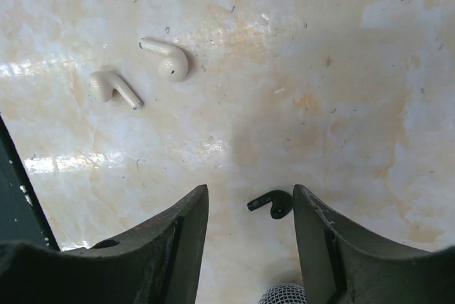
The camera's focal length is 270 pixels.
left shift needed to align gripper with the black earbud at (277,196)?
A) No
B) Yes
A) No
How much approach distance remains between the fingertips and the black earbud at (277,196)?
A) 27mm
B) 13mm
B) 13mm
